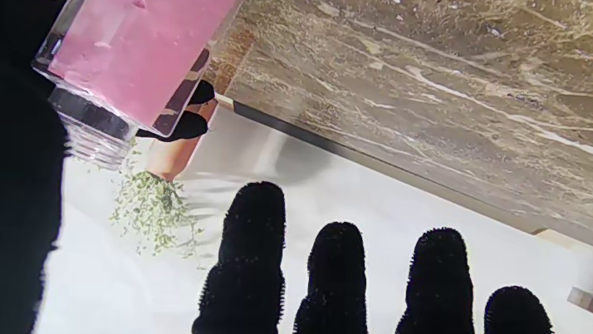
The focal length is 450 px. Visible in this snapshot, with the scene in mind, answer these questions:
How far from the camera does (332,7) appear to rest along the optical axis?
0.826 feet

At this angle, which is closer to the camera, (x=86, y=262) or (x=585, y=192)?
(x=585, y=192)

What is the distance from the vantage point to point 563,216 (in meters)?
0.397

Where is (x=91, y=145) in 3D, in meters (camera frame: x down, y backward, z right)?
(-0.012, -0.252, -0.114)

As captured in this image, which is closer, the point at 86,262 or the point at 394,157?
the point at 394,157

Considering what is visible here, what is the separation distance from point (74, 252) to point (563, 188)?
0.754 metres

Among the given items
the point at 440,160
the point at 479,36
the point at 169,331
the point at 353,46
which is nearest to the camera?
the point at 479,36

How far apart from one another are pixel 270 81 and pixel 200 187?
0.338 metres

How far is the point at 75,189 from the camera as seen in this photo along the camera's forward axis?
0.818m

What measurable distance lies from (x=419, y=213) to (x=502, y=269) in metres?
0.126

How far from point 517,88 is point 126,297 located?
2.247 feet

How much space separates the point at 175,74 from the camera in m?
0.249

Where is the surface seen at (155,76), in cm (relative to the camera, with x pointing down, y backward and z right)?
(-4.8, -24.1, -7.4)

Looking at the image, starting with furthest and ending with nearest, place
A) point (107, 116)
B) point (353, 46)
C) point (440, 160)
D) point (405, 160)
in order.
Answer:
point (405, 160) > point (440, 160) > point (353, 46) > point (107, 116)

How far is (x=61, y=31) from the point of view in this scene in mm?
230

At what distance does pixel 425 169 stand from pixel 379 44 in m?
0.235

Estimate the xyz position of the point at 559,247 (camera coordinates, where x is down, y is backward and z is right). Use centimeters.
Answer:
(9.9, -55.6, 32.5)

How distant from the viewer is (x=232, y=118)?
75.5cm

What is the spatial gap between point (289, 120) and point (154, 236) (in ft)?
1.081

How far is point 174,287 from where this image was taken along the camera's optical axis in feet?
2.343

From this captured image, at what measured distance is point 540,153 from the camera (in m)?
0.296

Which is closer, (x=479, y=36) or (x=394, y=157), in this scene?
(x=479, y=36)

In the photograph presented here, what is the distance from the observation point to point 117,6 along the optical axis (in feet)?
0.730
